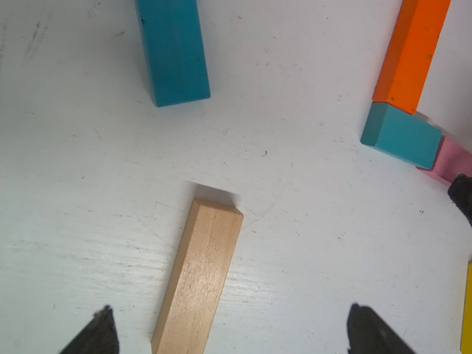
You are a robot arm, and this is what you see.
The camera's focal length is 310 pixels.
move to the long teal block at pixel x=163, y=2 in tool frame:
Left: 36 mm; up: 80 mm; forward: 100 mm.
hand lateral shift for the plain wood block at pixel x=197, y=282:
Left: 23 mm.
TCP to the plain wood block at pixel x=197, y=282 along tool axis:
62 mm.
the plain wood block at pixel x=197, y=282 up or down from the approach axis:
Down.
